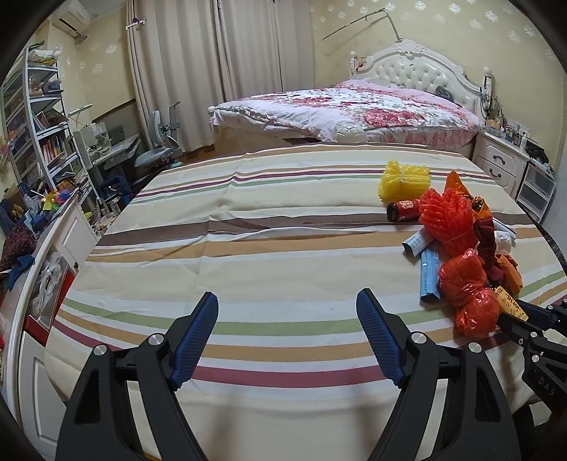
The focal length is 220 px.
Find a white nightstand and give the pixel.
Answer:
(503, 160)

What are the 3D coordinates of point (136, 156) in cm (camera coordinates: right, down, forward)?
(-162.1, -88.6, 182.2)

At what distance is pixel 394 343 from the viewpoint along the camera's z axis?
0.230ft

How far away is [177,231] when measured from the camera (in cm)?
26.4

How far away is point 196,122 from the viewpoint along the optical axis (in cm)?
225.7

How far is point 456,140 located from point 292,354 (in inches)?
60.45

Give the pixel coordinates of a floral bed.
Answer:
(354, 110)

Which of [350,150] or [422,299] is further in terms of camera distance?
[350,150]

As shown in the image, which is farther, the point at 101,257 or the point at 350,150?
the point at 350,150

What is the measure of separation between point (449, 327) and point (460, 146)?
5.157 ft

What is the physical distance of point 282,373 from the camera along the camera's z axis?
0.433ft

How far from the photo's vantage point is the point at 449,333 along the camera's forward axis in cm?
13.1

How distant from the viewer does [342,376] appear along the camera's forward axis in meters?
0.126

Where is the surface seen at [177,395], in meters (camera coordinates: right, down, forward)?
(-0.082, 0.118, 0.117)

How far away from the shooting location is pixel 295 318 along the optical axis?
0.165 m

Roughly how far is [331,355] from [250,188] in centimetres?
25.8

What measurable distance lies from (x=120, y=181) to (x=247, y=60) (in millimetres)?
2104

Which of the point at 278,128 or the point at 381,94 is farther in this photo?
the point at 381,94

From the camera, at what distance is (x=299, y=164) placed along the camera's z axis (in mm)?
372
